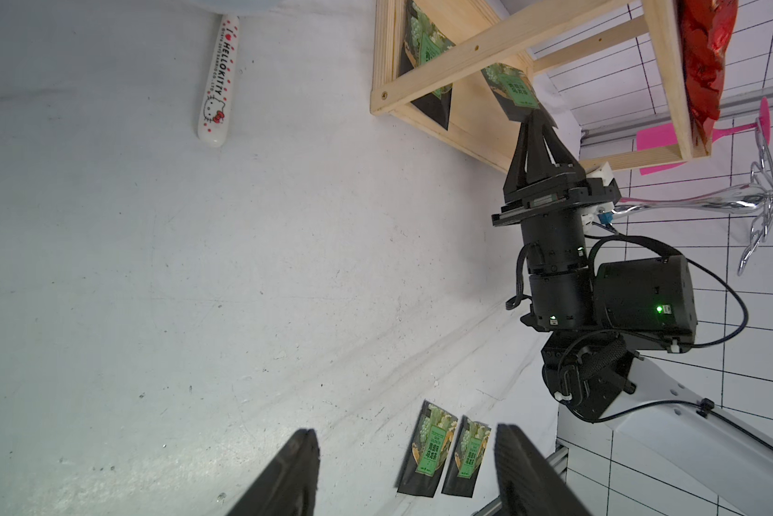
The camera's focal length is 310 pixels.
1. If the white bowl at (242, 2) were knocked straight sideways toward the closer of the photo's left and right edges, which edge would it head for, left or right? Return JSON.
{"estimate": "left"}
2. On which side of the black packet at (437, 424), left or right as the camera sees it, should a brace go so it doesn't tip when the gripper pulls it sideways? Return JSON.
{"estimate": "left"}
